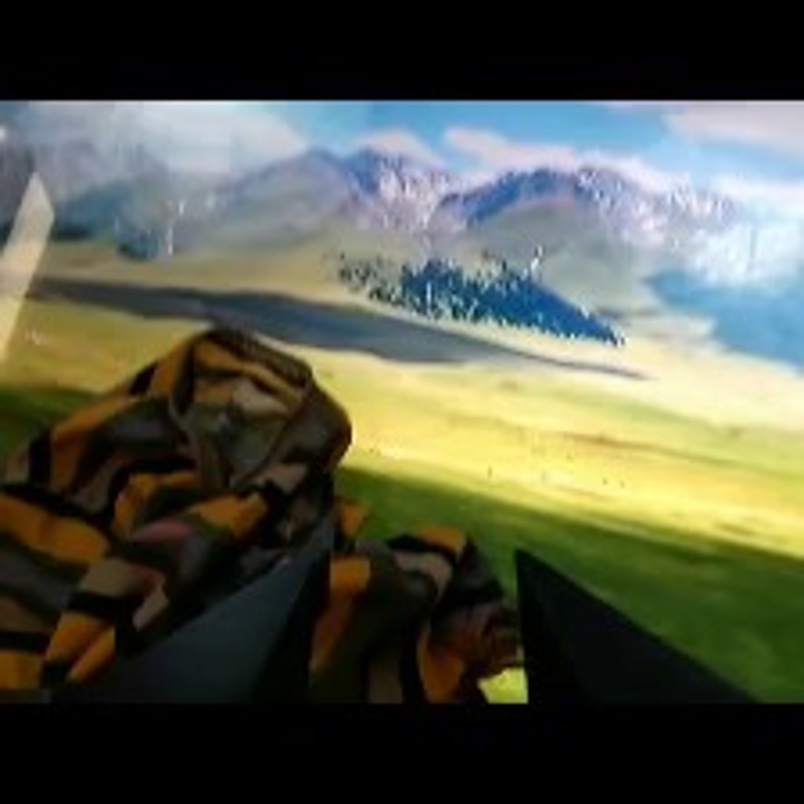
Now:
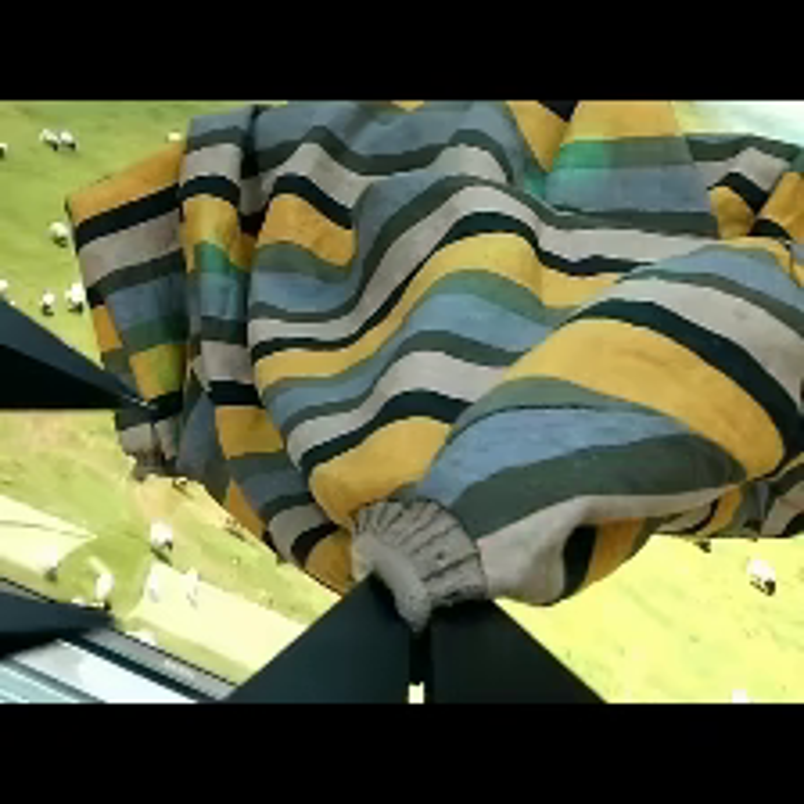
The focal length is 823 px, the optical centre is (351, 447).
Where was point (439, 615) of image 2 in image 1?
on the gripper
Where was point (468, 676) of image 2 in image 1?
on the gripper
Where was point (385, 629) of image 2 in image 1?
on the gripper
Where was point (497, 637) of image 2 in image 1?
on the gripper
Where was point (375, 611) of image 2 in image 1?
on the gripper
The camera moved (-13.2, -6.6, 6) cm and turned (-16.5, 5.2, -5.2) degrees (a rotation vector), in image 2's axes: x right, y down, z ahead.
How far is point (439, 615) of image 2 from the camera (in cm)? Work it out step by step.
Match in image 1: it moves with the camera, so can't triangulate
Estimated depth ≈ 13.0 cm
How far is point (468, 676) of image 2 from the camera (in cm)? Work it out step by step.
Match in image 1: it moves with the camera, so can't triangulate
Estimated depth ≈ 11.0 cm
